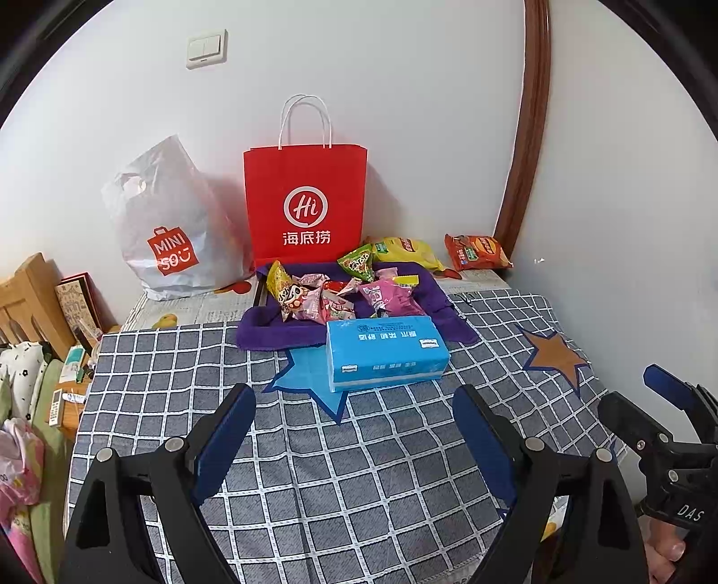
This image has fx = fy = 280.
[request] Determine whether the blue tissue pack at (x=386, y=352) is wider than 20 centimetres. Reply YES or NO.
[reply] NO
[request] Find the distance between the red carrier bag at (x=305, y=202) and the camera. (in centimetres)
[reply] 49.3
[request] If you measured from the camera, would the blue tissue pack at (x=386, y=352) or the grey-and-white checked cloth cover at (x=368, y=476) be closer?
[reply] grey-and-white checked cloth cover
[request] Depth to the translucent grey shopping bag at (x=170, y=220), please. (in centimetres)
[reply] 39.0
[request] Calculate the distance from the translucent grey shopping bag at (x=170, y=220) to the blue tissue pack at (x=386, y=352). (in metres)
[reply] 0.424
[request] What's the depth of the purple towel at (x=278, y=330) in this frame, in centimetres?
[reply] 39.0
